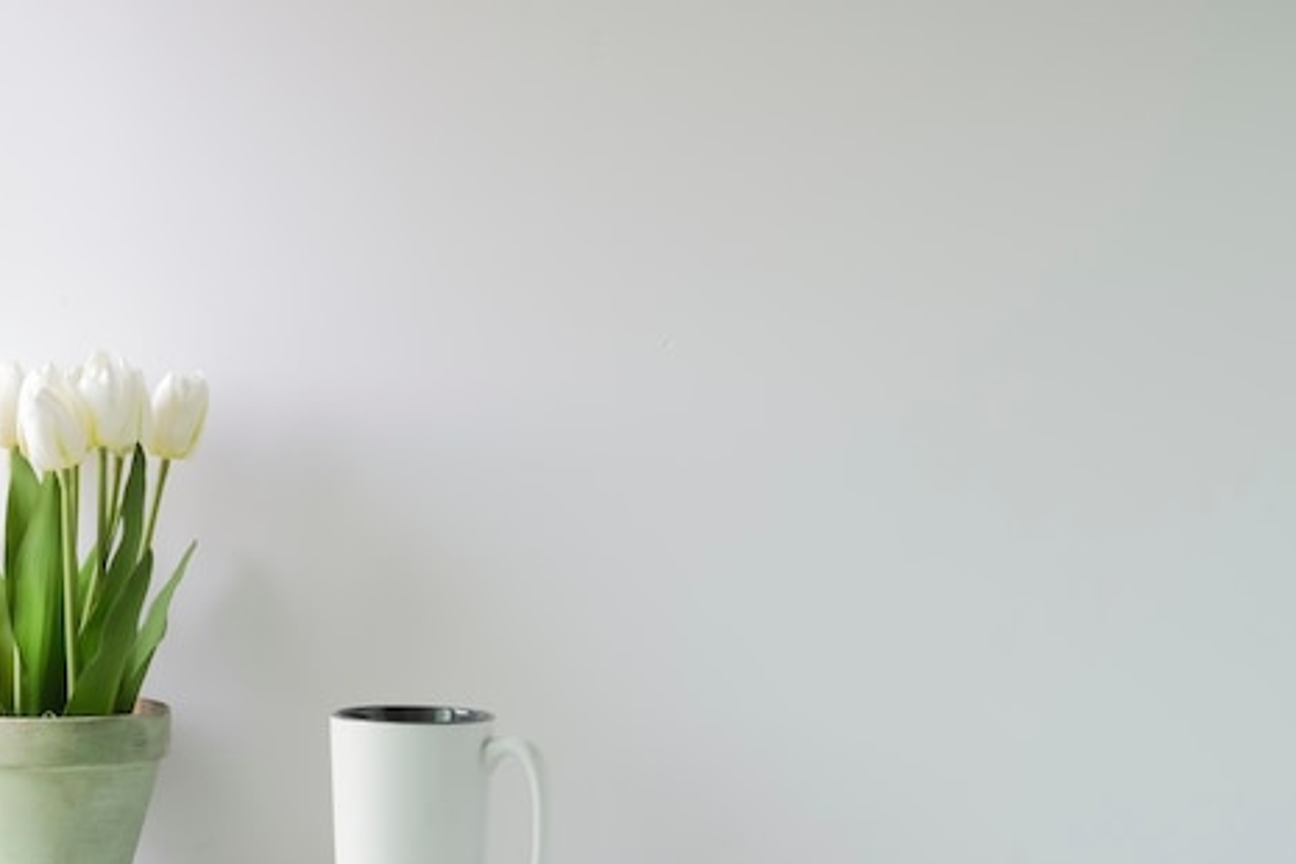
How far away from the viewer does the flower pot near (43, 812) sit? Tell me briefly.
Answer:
I'd say 1.80 metres.
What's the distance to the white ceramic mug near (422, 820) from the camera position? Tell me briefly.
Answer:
Maybe 1.75 metres.
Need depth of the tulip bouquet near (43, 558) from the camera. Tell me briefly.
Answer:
Looks like 1.82 metres.
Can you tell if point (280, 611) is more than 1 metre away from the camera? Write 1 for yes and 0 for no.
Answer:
1
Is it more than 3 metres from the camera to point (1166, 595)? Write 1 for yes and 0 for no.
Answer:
0
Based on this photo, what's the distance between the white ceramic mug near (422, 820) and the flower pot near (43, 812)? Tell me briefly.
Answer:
0.21 metres
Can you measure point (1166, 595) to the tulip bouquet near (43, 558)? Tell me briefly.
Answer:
roughly 0.61 metres
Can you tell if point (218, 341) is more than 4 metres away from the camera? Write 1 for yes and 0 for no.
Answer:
0
